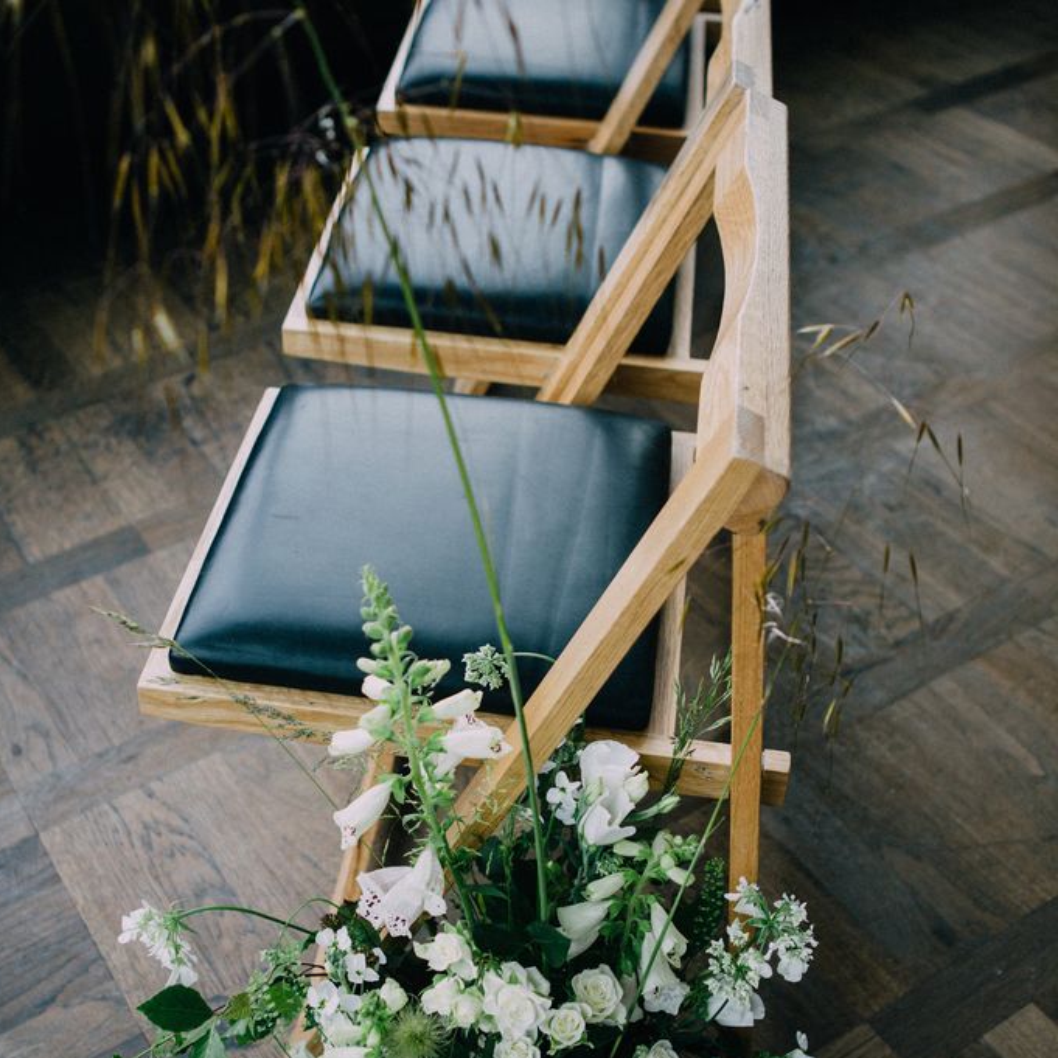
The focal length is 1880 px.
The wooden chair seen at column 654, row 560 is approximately 0.47 m in width.
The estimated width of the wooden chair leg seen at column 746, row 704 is 0.02 m.
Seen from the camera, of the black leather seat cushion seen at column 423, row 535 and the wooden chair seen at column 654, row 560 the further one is the black leather seat cushion.
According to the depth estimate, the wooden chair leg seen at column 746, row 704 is 1.38 m from the camera.
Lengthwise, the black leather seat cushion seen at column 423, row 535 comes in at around 0.38 m.
